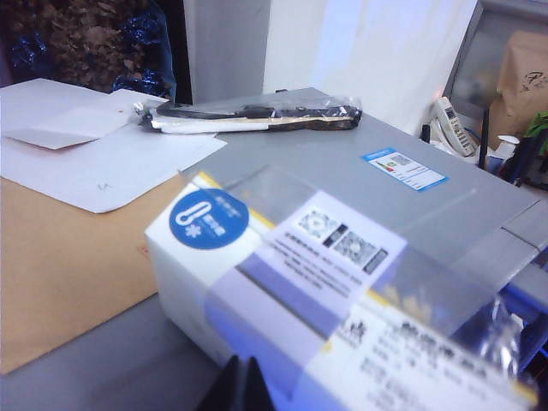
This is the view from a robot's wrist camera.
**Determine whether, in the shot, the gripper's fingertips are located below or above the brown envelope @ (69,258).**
Below.

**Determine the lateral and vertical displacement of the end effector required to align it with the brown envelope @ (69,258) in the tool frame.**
0.104 meters to the left; 0.045 meters down.

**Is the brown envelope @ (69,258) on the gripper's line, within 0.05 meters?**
nope

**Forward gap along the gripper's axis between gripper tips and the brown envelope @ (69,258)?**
About 0.103 meters.

